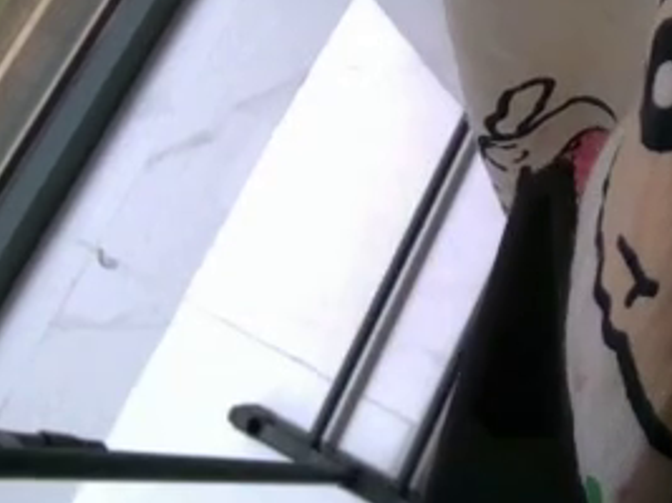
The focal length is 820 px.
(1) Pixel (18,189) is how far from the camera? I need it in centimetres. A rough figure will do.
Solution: 149
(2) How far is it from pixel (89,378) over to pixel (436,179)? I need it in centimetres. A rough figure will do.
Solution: 63
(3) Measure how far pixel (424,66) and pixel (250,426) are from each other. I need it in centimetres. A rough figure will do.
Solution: 59
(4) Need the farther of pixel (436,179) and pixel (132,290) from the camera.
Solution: pixel (132,290)
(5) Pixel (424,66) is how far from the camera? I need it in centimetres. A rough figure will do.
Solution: 128
